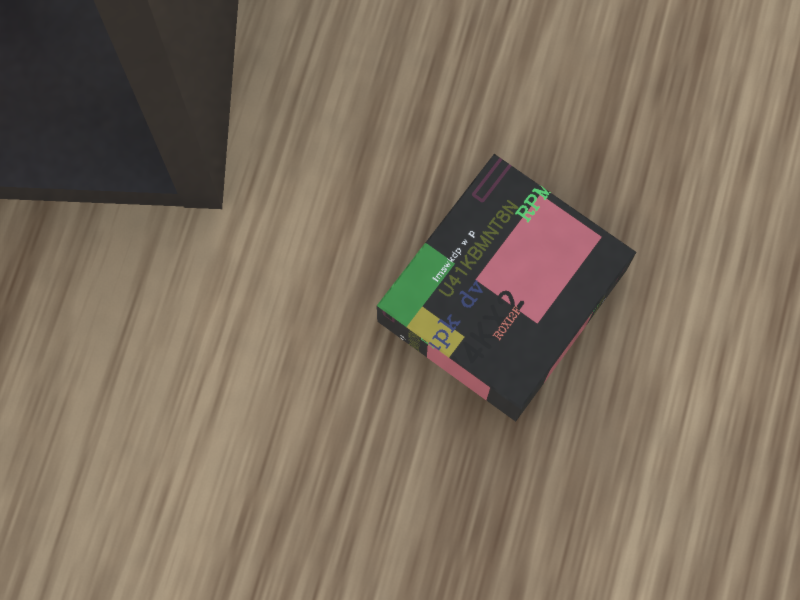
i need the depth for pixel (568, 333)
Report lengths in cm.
Close to 59.3 cm.

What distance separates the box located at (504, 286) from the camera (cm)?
About 59.8 cm.

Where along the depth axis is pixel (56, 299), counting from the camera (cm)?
About 62.5 cm from the camera.

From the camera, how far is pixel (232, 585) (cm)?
It's about 59.5 cm away.

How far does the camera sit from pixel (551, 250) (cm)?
60.2 cm, roughly.

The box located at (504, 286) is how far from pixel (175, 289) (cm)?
I get 14.0 cm.

